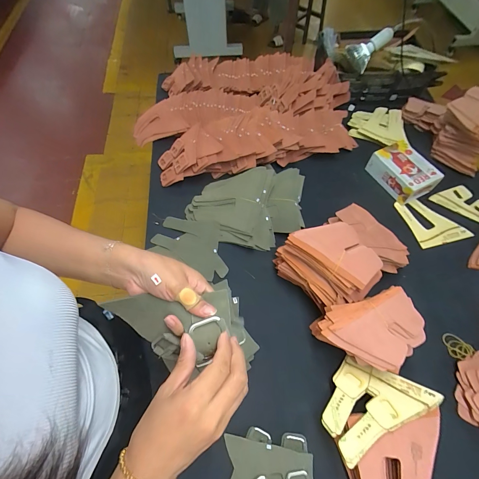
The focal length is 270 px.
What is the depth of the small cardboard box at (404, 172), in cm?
76.8
